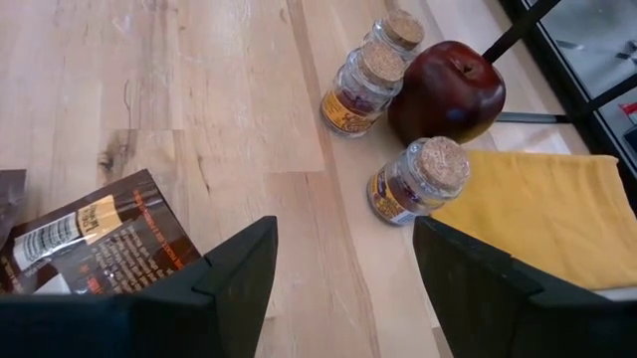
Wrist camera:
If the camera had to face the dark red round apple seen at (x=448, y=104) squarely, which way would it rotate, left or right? right
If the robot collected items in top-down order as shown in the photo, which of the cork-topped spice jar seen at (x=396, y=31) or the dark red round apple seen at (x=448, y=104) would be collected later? the dark red round apple
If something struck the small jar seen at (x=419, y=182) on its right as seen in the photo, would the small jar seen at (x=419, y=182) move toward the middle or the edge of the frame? the middle
